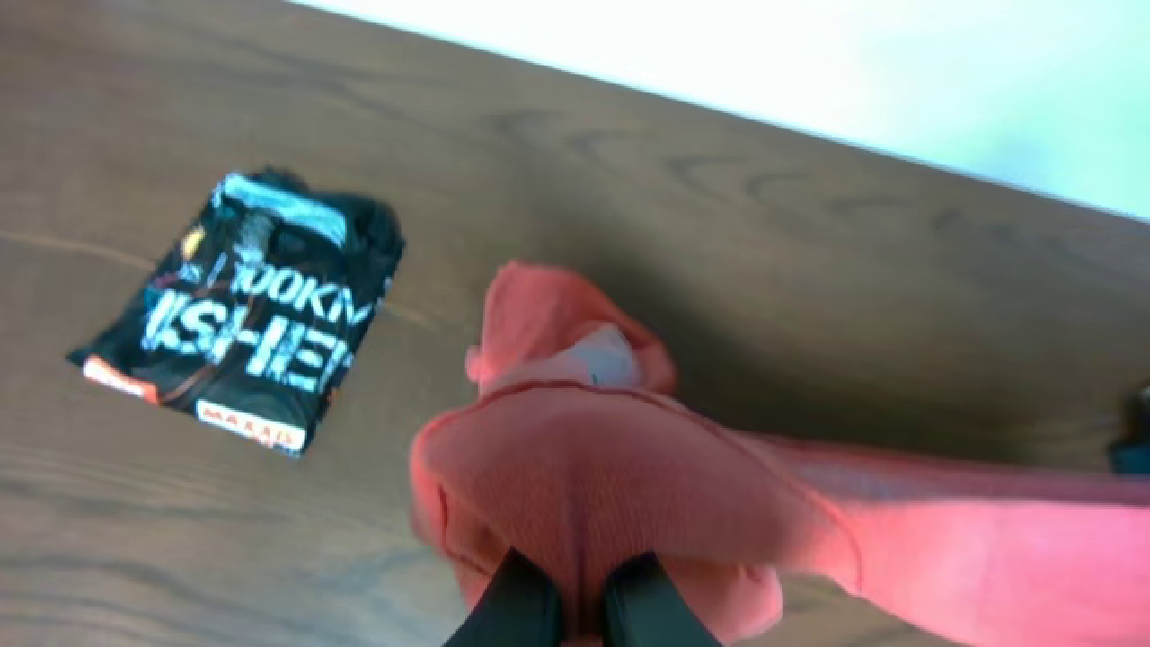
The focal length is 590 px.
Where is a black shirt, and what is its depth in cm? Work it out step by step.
Pixel: (243, 308)
Opposite edges: (183, 412), (299, 181)
Size in the image = √((299 - 183)² + (412 - 181)²) = 258 px
Actual size ≈ 21.7 cm
Depth = focal length · actual size / size in the image = 590 · 21.7 / 258 = 49.6 cm
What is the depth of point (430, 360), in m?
0.524
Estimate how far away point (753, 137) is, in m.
0.697
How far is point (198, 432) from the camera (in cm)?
46.6
